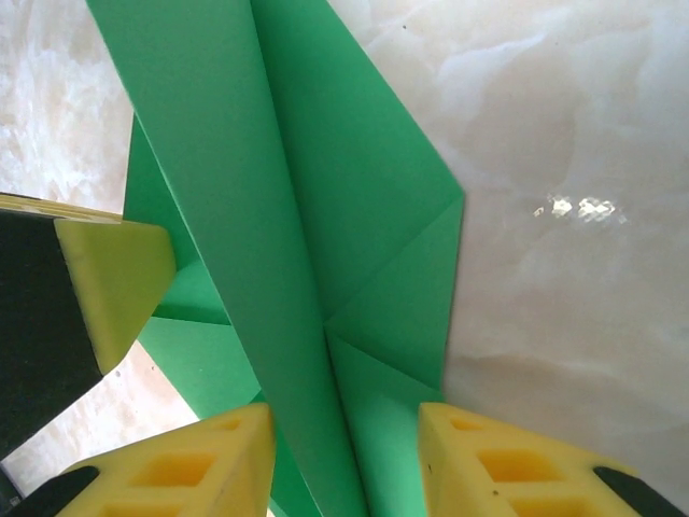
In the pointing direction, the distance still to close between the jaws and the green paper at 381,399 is 1.6cm.
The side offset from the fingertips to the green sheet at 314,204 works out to 0.9cm left.
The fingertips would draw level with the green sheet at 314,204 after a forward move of 4.2cm.
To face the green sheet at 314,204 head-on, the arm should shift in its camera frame up.
